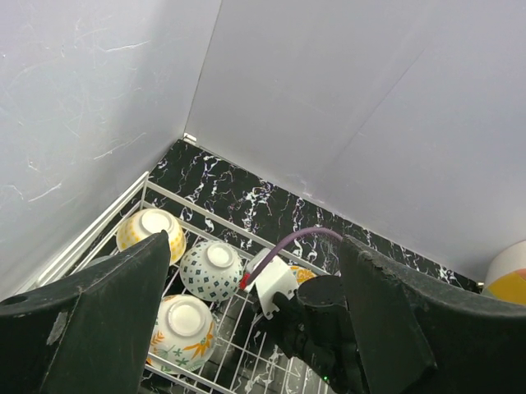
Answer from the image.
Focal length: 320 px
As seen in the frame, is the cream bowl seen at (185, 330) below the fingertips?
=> yes
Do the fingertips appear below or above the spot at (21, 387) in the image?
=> above
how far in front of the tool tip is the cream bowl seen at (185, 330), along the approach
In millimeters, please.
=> about 66 millimeters
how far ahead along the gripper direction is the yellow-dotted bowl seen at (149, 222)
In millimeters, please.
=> about 237 millimeters
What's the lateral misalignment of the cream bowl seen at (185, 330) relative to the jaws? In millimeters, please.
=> left: 98 millimeters
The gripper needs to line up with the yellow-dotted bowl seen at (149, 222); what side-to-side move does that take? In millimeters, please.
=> left: 182 millimeters
